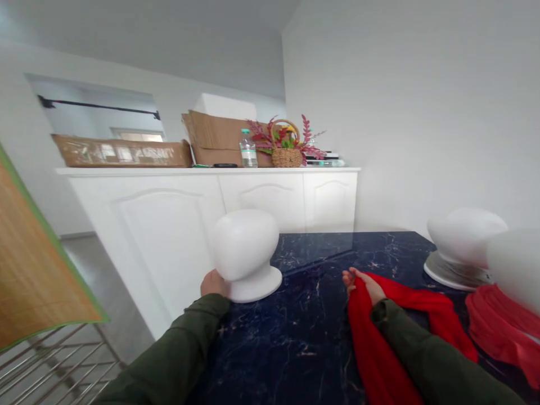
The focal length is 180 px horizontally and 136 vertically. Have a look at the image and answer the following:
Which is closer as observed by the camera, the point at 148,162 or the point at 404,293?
the point at 404,293

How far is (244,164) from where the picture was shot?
36.24 inches

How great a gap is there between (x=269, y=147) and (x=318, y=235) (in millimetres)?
623

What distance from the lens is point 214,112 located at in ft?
2.909

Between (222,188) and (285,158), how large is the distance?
0.333 m

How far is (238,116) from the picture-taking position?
0.904m

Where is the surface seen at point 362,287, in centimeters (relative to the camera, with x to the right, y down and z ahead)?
(19.6, 24.5, 33.7)

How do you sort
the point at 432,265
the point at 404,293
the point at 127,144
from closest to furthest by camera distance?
the point at 404,293, the point at 432,265, the point at 127,144

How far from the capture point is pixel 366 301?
0.307 metres

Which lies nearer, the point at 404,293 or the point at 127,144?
the point at 404,293

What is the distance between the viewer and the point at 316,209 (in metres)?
1.048

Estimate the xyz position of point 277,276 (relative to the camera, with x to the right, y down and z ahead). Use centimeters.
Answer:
(2.3, 28.7, 52.8)

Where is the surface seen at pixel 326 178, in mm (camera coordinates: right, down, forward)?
(327, -187, 994)

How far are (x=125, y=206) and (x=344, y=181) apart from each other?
3.309ft

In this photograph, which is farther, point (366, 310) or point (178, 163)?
point (178, 163)

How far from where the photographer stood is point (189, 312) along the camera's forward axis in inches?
15.24

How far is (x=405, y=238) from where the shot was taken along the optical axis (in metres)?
0.690

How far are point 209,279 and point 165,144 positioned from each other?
2.065ft

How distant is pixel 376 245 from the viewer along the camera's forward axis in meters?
0.660

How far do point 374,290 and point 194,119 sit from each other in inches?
38.73

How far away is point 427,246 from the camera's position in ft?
1.962

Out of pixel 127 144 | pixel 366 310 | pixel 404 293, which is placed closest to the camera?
pixel 366 310

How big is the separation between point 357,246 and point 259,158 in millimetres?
744
